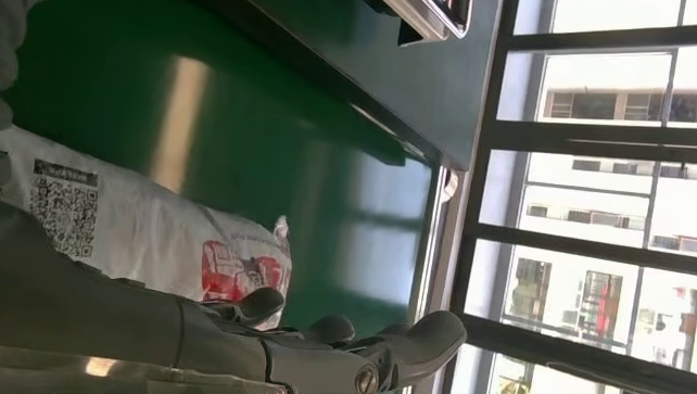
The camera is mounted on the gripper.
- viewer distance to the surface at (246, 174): 0.4 m
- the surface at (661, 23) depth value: 2.6 m
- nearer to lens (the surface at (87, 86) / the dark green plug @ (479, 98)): not in the image
